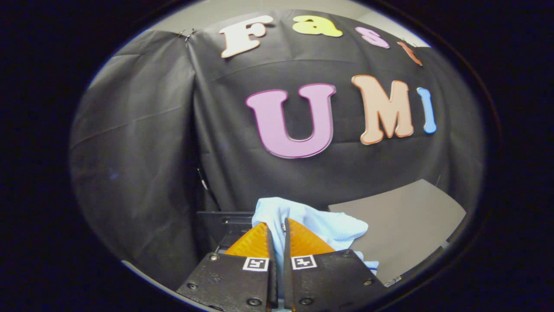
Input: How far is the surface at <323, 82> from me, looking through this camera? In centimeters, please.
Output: 39.8
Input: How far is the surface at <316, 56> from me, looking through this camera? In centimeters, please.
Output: 36.6
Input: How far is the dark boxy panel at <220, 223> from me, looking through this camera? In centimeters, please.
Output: 37.6
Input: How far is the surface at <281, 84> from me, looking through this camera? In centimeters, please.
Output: 42.2
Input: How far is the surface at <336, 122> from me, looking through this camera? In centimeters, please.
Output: 45.5
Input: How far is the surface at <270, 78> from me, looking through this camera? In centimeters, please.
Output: 41.8
